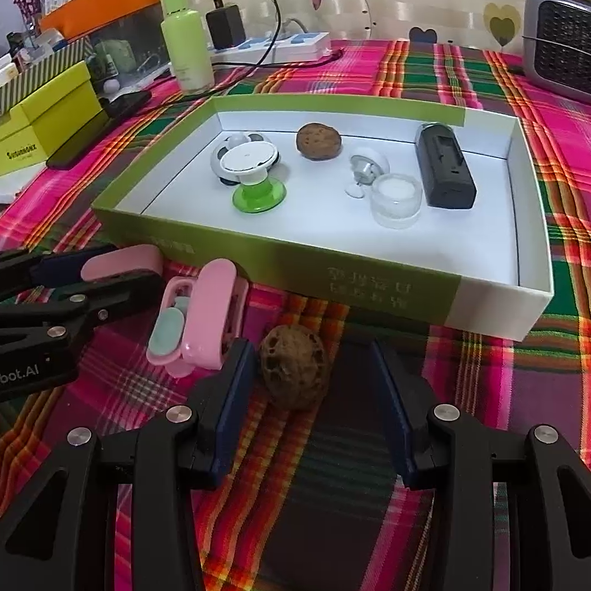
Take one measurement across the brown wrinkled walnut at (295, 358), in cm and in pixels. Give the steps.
Real span: about 3.2 cm
Edge pixels: (295, 324), (295, 410)
Apparent span = 410 - 324 = 86 px
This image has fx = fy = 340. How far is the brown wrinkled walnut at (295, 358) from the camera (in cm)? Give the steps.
Distance = focal length * real span / apparent span = 340 * 3.2 / 86 = 12.7 cm
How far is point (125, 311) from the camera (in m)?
0.135
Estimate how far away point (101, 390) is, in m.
0.138
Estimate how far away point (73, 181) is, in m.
0.288
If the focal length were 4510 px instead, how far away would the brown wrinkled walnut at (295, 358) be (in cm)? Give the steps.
Distance = focal length * real span / apparent span = 4510 * 3.2 / 86 = 167.8 cm
